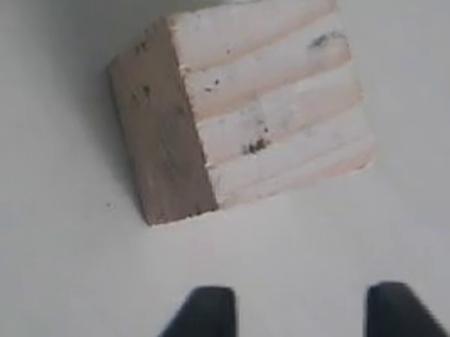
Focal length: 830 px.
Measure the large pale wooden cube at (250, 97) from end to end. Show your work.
Real span ≈ 6.7 cm
Edge pixels: (123, 131), (354, 71)
Apparent span = √((354 − 123)² + (131 − 71)²) = 239 px
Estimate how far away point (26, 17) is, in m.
0.23
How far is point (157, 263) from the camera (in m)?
0.24
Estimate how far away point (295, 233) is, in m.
0.26
